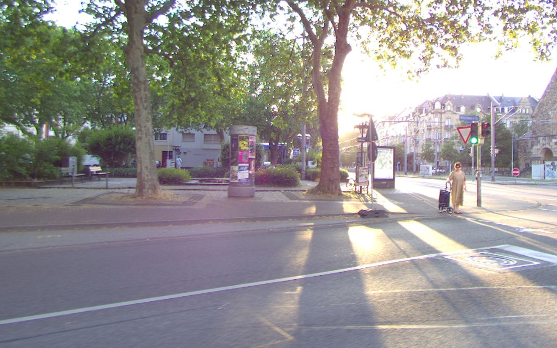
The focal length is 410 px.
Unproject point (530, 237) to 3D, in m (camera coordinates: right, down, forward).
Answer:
(4.95, 1.19, 8.03)

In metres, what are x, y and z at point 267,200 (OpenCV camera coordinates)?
(-0.38, 0.89, 14.50)

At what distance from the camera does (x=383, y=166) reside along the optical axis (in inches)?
953

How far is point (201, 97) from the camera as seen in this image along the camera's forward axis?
823 inches

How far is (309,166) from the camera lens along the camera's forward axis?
34.4 m

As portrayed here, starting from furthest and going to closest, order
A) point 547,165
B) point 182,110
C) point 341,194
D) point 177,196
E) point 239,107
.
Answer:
point 239,107 > point 547,165 > point 182,110 > point 341,194 > point 177,196

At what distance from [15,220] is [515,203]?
1654 cm

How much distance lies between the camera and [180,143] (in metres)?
78.7

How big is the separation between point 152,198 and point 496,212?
11323 mm

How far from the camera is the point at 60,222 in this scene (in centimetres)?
1012

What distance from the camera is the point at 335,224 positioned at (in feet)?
33.8

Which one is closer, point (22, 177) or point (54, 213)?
point (54, 213)

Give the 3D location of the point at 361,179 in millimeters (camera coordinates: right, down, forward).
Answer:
(4079, 221, 20022)

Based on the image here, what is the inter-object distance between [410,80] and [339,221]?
17.2 m

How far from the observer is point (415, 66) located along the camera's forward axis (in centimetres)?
2247

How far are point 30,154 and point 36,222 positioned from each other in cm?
1389

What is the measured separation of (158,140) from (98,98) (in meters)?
23.2

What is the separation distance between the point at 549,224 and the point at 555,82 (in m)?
73.5

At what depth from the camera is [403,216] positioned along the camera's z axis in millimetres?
11953

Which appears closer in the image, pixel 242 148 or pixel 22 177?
pixel 242 148

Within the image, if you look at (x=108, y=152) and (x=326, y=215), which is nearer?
(x=326, y=215)

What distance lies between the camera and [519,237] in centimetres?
806

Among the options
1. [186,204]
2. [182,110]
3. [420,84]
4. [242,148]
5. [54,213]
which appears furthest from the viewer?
[420,84]
